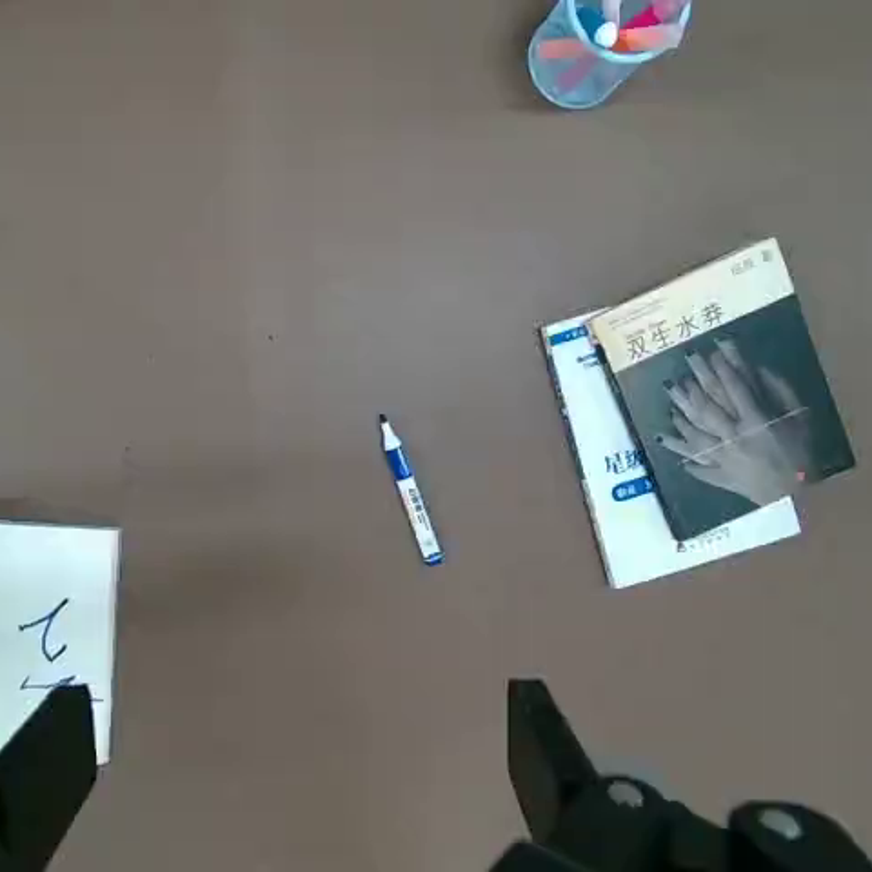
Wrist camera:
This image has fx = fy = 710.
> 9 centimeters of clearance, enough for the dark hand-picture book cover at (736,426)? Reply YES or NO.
NO.
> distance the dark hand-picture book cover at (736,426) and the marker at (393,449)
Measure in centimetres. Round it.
Approx. 29 centimeters.
